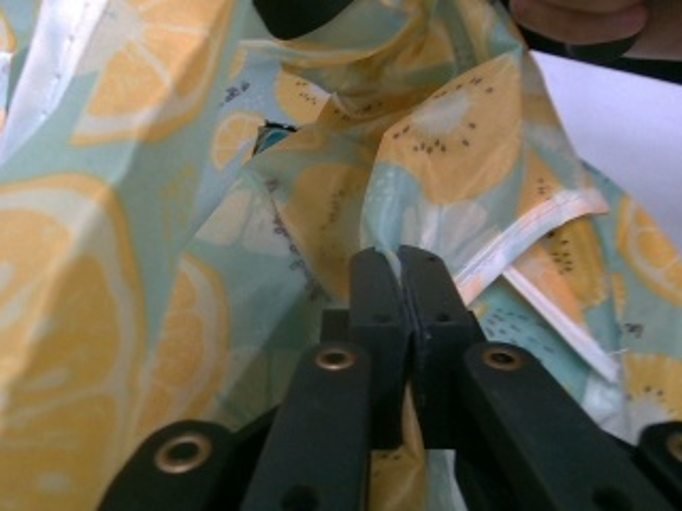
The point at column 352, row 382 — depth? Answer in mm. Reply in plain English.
From where the picture was taken, the point at column 352, row 382 is about 65mm away.
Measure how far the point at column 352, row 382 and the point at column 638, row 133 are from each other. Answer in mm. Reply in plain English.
Between the point at column 352, row 382 and the point at column 638, row 133, the distance is 315mm.
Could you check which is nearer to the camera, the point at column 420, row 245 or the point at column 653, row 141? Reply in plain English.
Measured from the camera, the closer of the point at column 420, row 245 and the point at column 653, row 141 is the point at column 420, row 245.
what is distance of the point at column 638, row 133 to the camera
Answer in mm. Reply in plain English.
The distance between the lens and the point at column 638, row 133 is 296mm.
